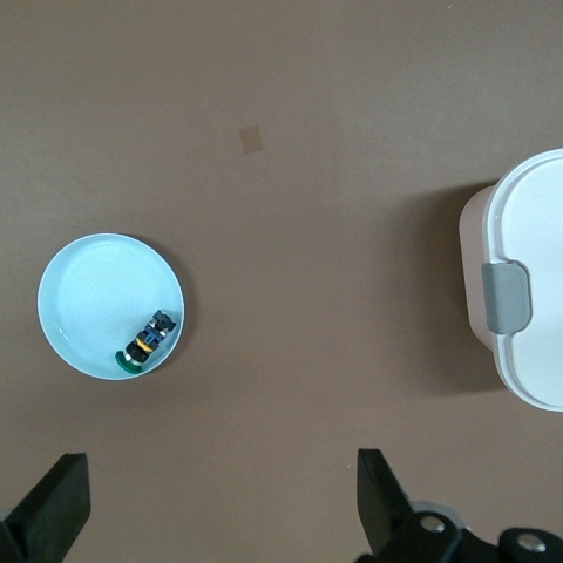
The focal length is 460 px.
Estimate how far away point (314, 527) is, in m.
0.610
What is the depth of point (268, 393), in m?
0.585
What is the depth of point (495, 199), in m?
0.397
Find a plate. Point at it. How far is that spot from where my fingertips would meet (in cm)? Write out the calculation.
Where the fingertips would meet: at (226, 458), depth ≈ 16.4 cm
Plate: at (103, 286), depth ≈ 57.4 cm
Ahead = object depth - fingertip depth = 57.4 - 16.4 = 41.0 cm
Right of the fingertips ≈ -18.0 cm
Down from the fingertips ≈ -6.2 cm
Distance = sqrt(ahead^2 + right^2 + down^2) = sqrt(41.0^2 + (-18.0)^2 + (-6.2)^2) = 45.2 cm
